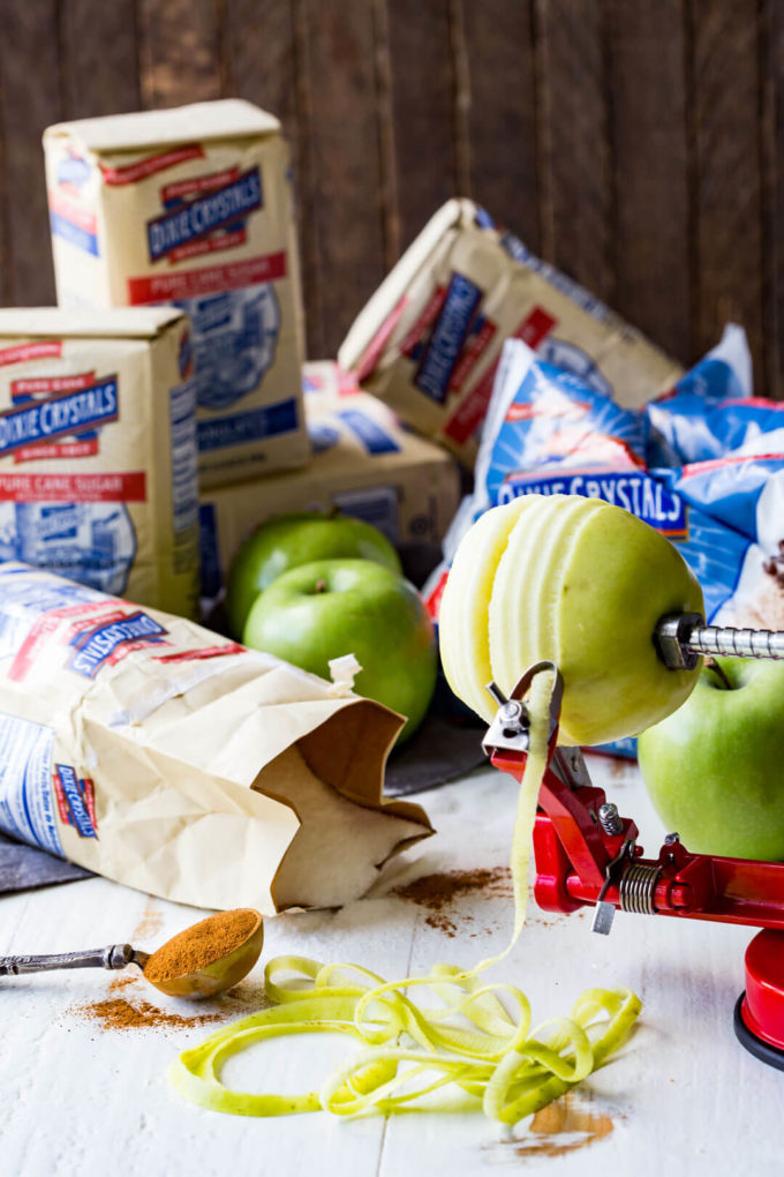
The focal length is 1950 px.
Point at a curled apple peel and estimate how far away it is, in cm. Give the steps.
Position in the image: (416, 1032)
Opposite edges: (190, 1102), (627, 989)
Size in pixels = sqrt((627 - 190)**2 + (1102 - 989)**2) = 451 px
Real size ~ 14.6 cm
Depth = focal length * real size / size in pixels = 1950 * 14.6 / 451 = 63.1 cm
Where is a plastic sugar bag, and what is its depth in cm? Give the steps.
Position in the image: (549, 427)
Opposite edges: (483, 430), (642, 422)
Size in pixels = sqrt((642 - 483)**2 + (430 - 422)**2) = 159 px
Real size ~ 7.0 cm
Depth = focal length * real size / size in pixels = 1950 * 7.0 / 159 = 85.8 cm
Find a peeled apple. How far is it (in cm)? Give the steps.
Position in the image: (567, 612)
Opposite edges: (455, 555), (698, 675)
Size in pixels = sqrt((698 - 455)**2 + (675 - 555)**2) = 271 px
Real size ~ 8.3 cm
Depth = focal length * real size / size in pixels = 1950 * 8.3 / 271 = 59.7 cm
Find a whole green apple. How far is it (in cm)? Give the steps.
Position in the image: (355, 629)
Opposite edges: (265, 589), (435, 671)
Size in pixels = sqrt((435 - 265)**2 + (671 - 589)**2) = 189 px
Real size ~ 7.9 cm
Depth = focal length * real size / size in pixels = 1950 * 7.9 / 189 = 81.5 cm
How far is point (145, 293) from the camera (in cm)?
91.6
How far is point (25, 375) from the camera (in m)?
0.850
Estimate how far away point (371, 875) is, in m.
0.720
